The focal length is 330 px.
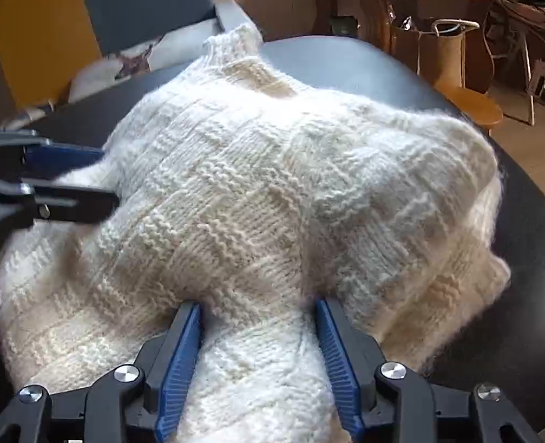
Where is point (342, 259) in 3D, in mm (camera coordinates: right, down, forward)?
(25, 14, 119)

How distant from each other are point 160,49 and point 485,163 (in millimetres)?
833

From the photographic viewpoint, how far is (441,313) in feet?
0.392

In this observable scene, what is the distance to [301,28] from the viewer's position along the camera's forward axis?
118.7 centimetres

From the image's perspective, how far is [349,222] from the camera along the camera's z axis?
120 millimetres

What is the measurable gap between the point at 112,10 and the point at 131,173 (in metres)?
0.980

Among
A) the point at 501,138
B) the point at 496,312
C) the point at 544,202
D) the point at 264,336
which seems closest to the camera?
the point at 264,336

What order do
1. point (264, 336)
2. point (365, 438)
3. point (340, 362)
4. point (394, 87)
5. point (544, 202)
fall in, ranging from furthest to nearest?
point (394, 87), point (544, 202), point (264, 336), point (340, 362), point (365, 438)

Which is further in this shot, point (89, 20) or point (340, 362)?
point (89, 20)

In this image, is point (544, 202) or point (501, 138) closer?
point (544, 202)

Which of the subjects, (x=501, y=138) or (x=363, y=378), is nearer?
(x=363, y=378)

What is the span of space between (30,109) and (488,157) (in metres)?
1.197

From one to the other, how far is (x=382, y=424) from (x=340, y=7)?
141.3 cm

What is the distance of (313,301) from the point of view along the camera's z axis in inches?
4.71

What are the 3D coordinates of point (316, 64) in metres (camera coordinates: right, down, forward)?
(0.054, -0.189, 0.371)

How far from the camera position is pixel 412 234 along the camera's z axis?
112 mm

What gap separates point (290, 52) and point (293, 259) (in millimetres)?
378

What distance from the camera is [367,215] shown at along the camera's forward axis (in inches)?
4.64

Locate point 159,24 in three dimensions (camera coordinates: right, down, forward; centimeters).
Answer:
(-33.7, -60.0, 84.9)

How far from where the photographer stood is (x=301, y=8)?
1134mm

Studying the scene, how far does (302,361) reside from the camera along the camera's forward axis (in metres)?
0.101

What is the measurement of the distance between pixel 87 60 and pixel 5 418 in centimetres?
111.5

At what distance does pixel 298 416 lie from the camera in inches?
3.43
